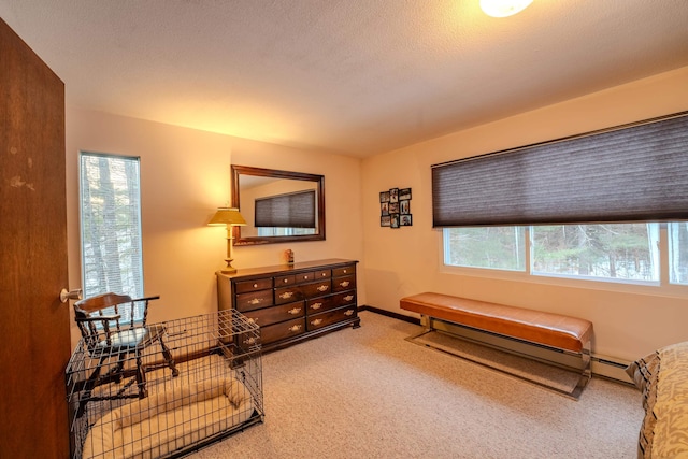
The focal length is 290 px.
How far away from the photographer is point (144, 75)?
1951 mm

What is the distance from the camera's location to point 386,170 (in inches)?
165

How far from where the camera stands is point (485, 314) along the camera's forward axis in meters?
2.65

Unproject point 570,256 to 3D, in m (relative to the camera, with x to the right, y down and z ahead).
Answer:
(2.08, 0.25, 2.64)

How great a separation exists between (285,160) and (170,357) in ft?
8.08

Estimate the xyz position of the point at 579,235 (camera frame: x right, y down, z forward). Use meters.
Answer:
(2.13, 0.06, 2.58)

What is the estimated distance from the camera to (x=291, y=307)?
3146mm

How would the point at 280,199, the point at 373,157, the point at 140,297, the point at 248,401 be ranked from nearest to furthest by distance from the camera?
the point at 248,401
the point at 140,297
the point at 280,199
the point at 373,157

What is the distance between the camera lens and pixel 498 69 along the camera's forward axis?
1987mm

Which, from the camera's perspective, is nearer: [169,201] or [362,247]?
[169,201]

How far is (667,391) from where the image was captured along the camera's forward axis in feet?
3.17

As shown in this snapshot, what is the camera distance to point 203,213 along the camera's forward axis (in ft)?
10.1

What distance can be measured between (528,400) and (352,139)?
3.01 metres

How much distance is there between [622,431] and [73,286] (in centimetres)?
408

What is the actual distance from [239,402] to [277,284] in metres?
1.24

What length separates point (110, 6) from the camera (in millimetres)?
1349

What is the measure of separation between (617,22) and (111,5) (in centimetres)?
256

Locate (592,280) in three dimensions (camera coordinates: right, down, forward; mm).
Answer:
(2147, 436, 2475)

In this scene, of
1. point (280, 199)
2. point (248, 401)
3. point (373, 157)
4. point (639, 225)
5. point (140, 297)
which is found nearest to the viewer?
point (248, 401)

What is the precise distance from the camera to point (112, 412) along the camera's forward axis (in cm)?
177

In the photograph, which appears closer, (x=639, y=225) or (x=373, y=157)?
(x=639, y=225)

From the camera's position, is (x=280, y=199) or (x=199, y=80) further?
(x=280, y=199)

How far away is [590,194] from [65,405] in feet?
11.9
